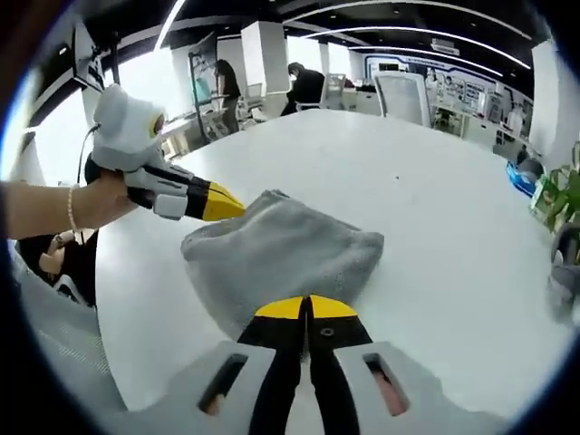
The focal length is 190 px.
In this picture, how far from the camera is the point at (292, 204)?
Close to 24.5 centimeters.
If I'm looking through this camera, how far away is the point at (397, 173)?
36.7 centimeters, roughly.
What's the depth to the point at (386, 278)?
The point at (386, 278) sits about 19.1 centimeters away.
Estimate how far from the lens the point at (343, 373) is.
About 4.5 centimeters from the camera.
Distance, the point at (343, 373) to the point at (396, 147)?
It comes to 56.6 centimeters.
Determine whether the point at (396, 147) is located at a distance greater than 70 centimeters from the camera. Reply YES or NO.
NO
